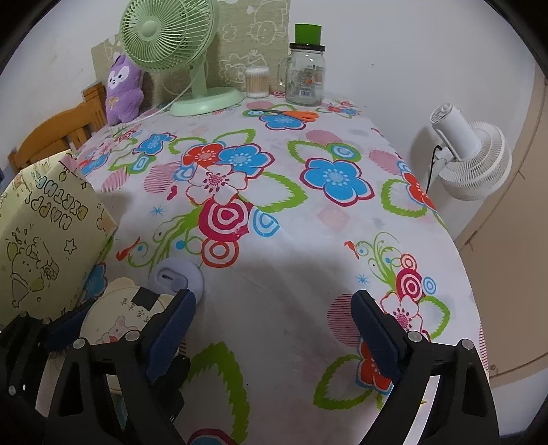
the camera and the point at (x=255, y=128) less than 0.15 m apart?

no

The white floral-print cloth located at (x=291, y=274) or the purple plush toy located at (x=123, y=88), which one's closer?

the white floral-print cloth

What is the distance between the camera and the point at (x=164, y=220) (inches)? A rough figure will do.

about 7 in

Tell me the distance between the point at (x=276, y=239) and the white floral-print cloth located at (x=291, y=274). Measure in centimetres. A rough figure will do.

about 3 cm

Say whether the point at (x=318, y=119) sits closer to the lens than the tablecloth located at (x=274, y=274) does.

no

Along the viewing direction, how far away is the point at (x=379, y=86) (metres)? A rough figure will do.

about 0.43 m

